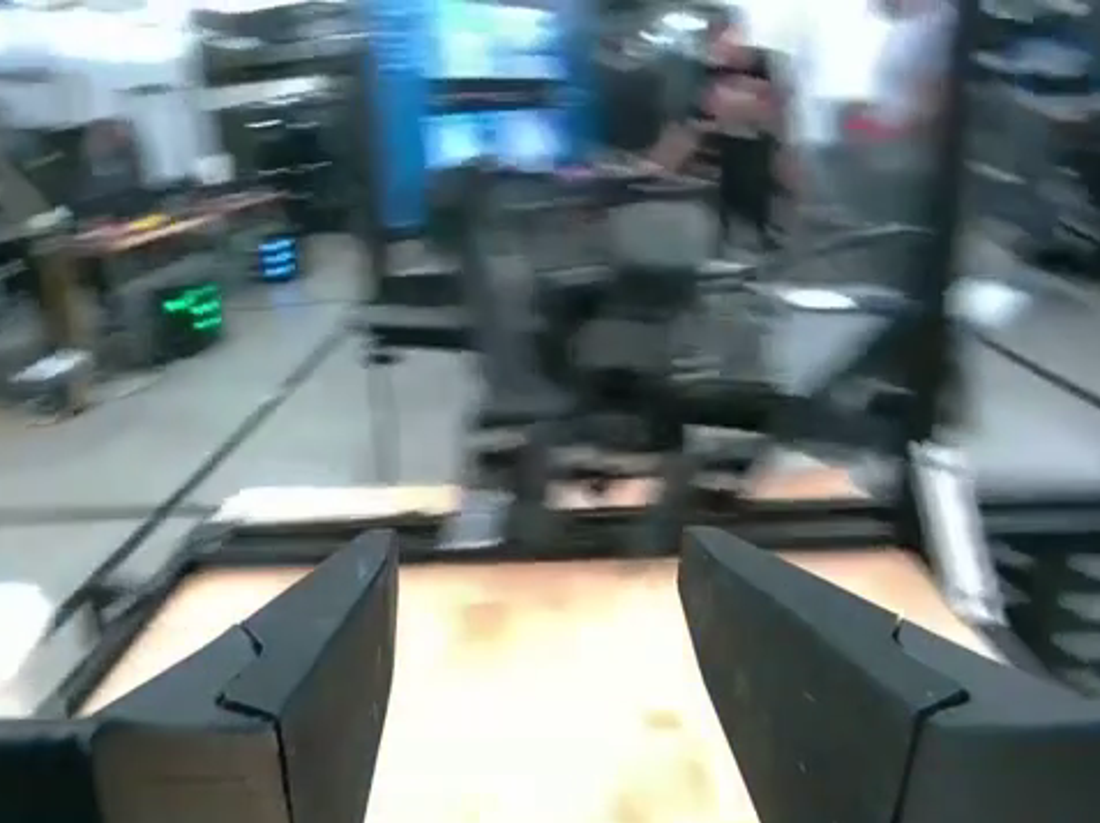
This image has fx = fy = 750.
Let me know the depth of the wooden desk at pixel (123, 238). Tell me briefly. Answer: The wooden desk at pixel (123, 238) is at a depth of 430.0 cm.
